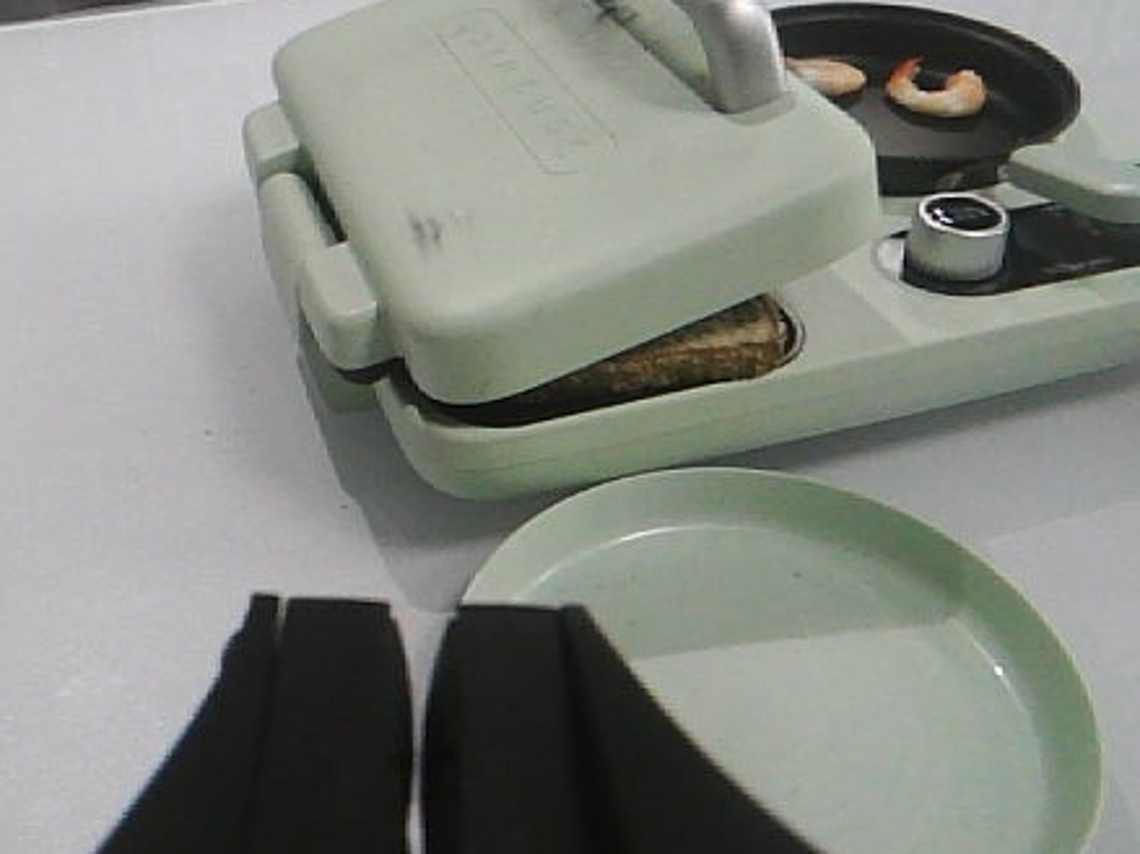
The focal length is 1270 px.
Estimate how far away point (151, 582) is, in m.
0.445
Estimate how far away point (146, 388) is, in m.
0.537
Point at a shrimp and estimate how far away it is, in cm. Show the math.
Location: (962, 94)
Edges: (888, 78), (986, 102)
Size in pixels = sqrt((986 - 888)^2 + (102 - 78)^2) = 101 px
Actual size: about 4.5 cm
Distance = focal length * actual size / size in pixels = 1270 * 4.5 / 101 = 56.6 cm
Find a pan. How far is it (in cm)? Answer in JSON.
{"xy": [928, 154], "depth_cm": 55.6}
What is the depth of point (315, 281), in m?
0.440
